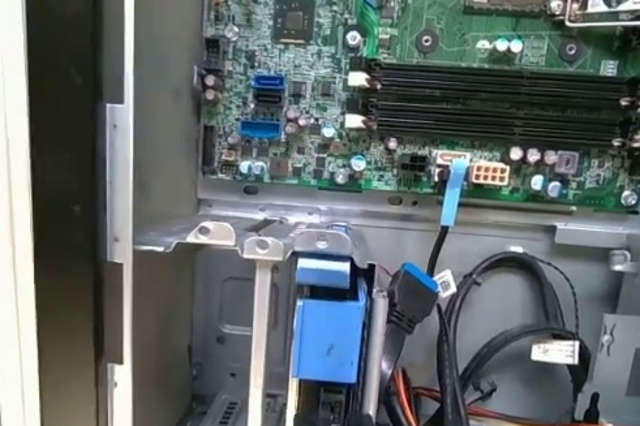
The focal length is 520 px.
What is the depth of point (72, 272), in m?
0.151
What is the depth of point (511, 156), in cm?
27.5
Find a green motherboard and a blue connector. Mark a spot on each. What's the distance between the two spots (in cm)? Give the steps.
Green motherboard: pixel (351, 81), depth ~ 26.8 cm
Blue connector: pixel (252, 128), depth ~ 29.0 cm
Gap across the image ~ 5.6 cm
Depth gap = 29.0 - 26.8 = 2.2 cm
Distance = sqrt(gap across the image**2 + depth gap**2) = sqrt(5.6**2 + 2.2**2) = 6.0 cm
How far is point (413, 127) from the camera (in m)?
0.281
